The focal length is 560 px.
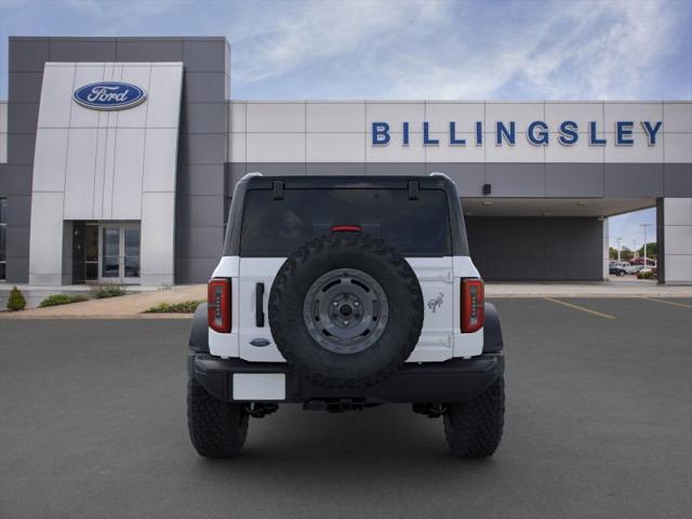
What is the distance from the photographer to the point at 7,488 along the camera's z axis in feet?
11.6

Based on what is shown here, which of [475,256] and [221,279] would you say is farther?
[475,256]

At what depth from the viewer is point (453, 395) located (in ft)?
11.3

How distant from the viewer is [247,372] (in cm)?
345

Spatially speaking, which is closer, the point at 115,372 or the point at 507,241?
the point at 115,372

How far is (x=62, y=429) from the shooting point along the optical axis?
4.79 metres

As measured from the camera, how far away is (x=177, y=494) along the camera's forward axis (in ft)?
11.2

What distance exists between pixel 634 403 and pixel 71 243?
983 inches

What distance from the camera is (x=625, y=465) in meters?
3.93

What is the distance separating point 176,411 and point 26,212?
24.4 meters

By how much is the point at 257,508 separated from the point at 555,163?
24821mm

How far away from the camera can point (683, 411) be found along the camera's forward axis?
5.30 meters

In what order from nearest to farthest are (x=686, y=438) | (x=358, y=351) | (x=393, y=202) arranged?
(x=358, y=351) → (x=393, y=202) → (x=686, y=438)

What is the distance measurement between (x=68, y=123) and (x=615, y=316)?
2310 cm

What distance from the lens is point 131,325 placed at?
11.7m

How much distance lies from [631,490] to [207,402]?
2762mm

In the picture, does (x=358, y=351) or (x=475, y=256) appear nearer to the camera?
(x=358, y=351)

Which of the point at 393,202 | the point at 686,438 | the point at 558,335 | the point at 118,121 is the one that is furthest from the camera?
the point at 118,121

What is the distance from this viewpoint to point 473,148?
82.8ft

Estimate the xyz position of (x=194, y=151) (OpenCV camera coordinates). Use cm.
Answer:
(-681, -482, 2520)

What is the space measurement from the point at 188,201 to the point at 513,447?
74.9 ft

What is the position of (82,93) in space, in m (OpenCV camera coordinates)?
(-11.69, -7.37, 24.95)

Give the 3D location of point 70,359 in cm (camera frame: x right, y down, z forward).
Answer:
(-393, 143, 802)
